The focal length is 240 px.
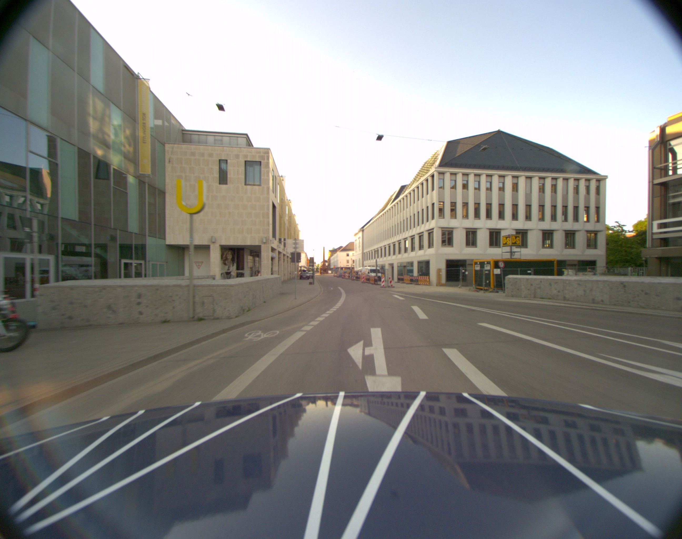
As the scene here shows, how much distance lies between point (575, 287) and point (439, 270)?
1507 centimetres

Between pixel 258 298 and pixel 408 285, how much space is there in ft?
70.9

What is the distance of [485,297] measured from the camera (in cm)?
1612

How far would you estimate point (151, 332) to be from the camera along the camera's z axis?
6.69 m

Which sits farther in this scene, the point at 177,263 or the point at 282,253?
the point at 282,253

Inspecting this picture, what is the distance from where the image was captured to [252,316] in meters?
8.76

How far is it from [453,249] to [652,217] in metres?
14.1

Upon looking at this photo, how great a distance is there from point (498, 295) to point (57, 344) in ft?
71.8

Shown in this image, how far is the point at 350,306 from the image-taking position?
37.7 feet

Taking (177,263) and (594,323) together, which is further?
(177,263)

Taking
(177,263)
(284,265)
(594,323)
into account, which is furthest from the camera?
(284,265)

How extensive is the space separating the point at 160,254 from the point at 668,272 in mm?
41478

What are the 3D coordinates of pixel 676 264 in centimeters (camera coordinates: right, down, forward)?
(2647, -64, 1895)

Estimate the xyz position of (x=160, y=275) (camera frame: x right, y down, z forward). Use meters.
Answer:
(-17.04, 0.28, 22.50)

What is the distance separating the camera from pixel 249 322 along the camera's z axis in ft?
25.0

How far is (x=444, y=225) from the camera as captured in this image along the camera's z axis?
1046 inches

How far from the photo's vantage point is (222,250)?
2690 centimetres

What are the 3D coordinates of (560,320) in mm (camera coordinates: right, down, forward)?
(7080, 1552, 7777)

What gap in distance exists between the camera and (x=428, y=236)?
28.7m

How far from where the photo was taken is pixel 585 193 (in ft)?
93.7

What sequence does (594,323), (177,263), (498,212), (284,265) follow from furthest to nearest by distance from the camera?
(284,265), (498,212), (177,263), (594,323)

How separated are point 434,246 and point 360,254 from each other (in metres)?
40.3

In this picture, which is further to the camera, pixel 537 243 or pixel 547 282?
pixel 537 243
